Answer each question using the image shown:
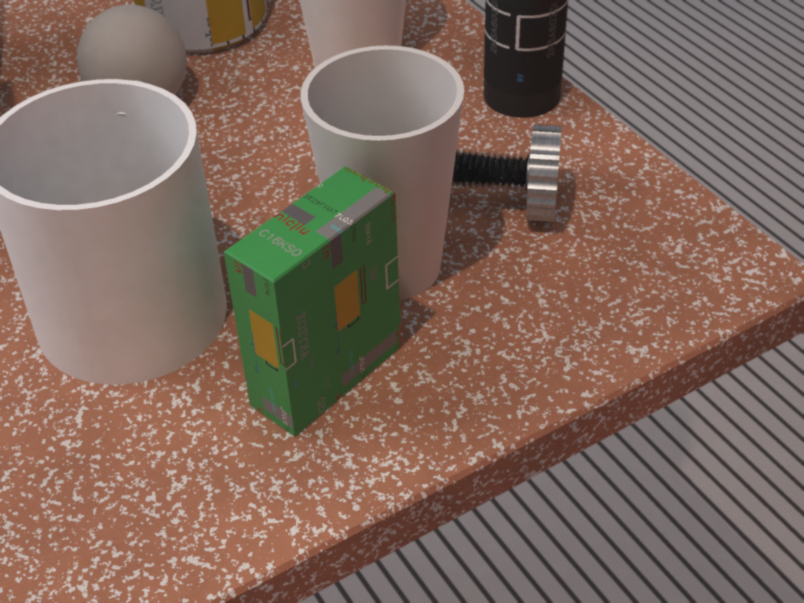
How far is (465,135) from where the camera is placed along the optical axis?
0.683 m

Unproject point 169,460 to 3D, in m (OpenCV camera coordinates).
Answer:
(-0.099, 0.067, 0.525)

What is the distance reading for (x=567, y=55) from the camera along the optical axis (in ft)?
7.362

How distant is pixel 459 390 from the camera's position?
549mm

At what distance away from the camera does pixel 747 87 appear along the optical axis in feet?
7.079

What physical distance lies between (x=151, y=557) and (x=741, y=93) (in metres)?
1.850

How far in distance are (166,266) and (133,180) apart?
0.081 meters

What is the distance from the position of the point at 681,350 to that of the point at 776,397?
1.153 metres

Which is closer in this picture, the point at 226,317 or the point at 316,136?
the point at 316,136

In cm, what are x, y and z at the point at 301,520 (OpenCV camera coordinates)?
(-4.1, 8.8, 50.1)

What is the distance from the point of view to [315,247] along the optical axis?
481 mm

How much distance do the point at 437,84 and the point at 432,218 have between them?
60 mm

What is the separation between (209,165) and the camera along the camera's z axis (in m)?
0.670

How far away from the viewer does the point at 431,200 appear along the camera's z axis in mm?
549

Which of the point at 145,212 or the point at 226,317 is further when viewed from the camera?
the point at 226,317

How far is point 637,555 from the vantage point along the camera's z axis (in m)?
1.478

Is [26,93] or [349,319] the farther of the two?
[26,93]
